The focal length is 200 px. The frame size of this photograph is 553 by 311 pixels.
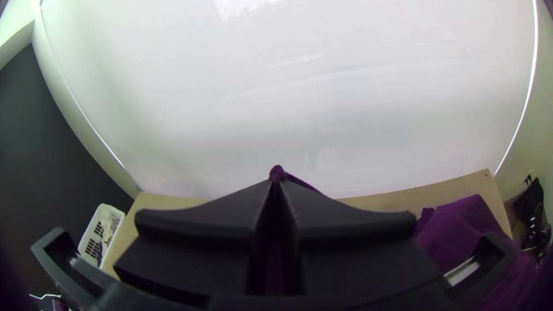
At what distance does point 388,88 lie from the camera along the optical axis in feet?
1.166

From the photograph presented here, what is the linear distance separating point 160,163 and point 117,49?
49.3 centimetres

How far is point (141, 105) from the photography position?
525mm

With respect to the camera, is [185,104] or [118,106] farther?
[118,106]

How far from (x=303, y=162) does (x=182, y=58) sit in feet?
1.335

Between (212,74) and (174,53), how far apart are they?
0.112 m

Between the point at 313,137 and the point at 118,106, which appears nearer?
the point at 313,137

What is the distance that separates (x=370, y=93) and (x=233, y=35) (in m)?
0.301

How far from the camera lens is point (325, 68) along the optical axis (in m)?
0.362

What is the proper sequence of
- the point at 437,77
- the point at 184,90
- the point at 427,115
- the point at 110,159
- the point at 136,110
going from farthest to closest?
1. the point at 110,159
2. the point at 136,110
3. the point at 184,90
4. the point at 427,115
5. the point at 437,77

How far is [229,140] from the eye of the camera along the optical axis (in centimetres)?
53.8

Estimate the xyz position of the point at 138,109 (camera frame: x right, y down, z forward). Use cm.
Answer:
(-46.4, -7.5, 54.3)

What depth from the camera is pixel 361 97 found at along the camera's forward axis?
1.253ft

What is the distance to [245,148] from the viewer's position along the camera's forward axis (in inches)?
21.46

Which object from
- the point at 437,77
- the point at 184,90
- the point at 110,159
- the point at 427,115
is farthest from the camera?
the point at 110,159

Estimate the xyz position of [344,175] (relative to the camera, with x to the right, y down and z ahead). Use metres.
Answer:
(0.194, 0.125, 0.535)

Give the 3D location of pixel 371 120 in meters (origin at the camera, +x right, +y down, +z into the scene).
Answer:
(0.214, -0.026, 0.411)

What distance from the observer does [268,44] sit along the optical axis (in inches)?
13.95

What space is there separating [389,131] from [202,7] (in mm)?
493

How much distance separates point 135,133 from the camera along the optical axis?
2.070 feet

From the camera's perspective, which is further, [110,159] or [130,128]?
[110,159]

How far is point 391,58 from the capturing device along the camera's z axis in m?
0.316

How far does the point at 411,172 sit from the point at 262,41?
20.73 inches
